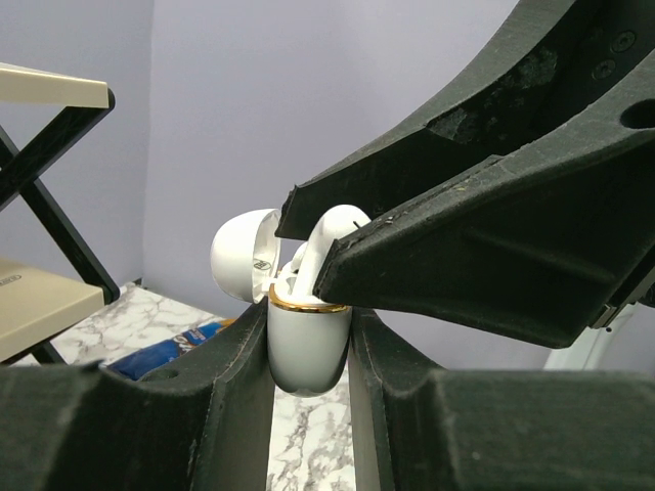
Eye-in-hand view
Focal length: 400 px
[request] Is the surface at 375,402 out past 3 cm from the camera? Reply YES or NO.
[reply] YES
[request] Report the depth value at the surface at 464,108.
[reply] Approx. 12.1 cm
[request] quick q: the surface at 513,221 under 21 cm from the cam? Reply YES or NO.
[reply] YES
[request] What's the camera depth reading for the surface at 38,204?
[reply] Approx. 42.4 cm
[request] State how much farther from the camera the surface at 163,202 is than the surface at 635,329.
[reply] Approx. 22.0 cm
[request] The surface at 426,274: less than 5 cm from camera? Reply YES or NO.
[reply] NO
